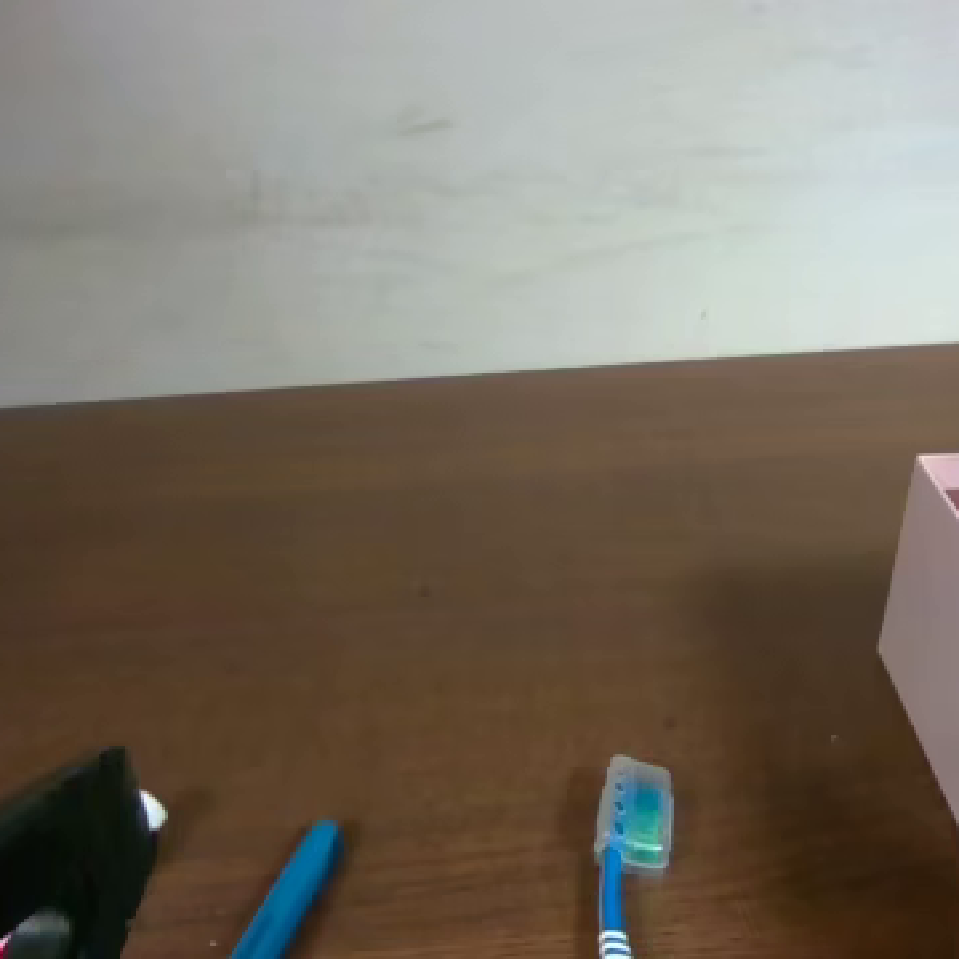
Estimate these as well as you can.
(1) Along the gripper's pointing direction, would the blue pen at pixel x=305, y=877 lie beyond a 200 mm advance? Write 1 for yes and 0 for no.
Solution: 0
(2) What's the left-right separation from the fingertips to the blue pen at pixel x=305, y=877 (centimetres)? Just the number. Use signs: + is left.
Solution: 8.0
